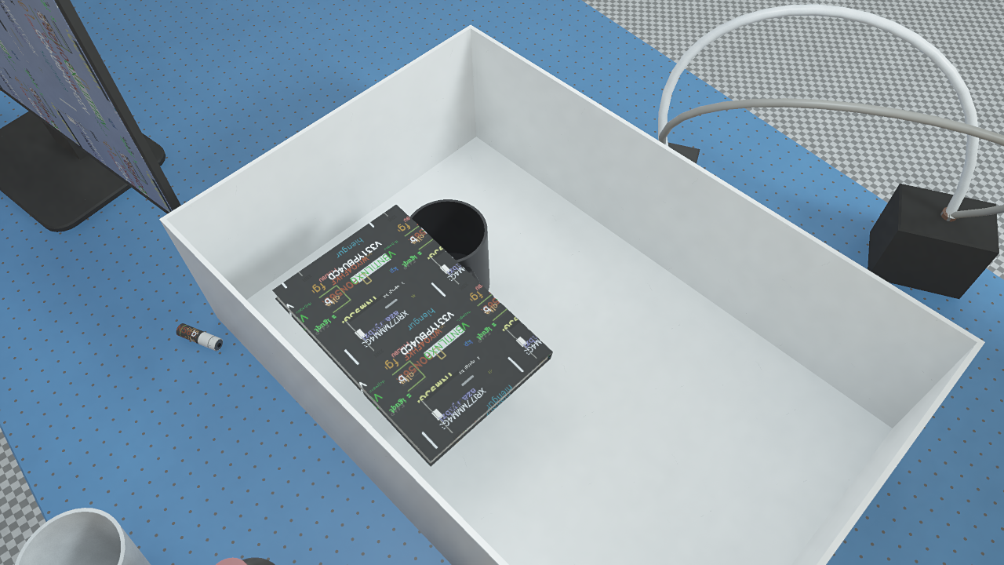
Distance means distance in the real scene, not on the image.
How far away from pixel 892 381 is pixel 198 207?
26.58 inches

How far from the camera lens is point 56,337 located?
2.703 feet

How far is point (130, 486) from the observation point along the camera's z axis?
2.384 feet

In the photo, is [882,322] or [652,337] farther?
[652,337]

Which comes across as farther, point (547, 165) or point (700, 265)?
point (547, 165)

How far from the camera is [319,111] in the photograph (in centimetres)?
102.7

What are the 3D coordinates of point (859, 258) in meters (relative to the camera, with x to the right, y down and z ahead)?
(0.413, -0.028, 0.874)

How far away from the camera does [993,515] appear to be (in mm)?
701

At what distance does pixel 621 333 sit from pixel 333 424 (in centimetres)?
31.9

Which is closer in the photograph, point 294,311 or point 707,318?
point 294,311

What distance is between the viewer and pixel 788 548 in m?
0.683

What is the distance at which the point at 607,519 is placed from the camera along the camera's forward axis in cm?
70.0

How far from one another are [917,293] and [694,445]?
33.0 centimetres

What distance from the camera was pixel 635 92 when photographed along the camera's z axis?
3.421ft

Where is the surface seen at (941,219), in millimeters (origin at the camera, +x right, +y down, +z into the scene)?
(461, -66, 793)

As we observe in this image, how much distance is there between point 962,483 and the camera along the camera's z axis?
719 mm

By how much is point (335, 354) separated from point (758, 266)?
1.368 feet
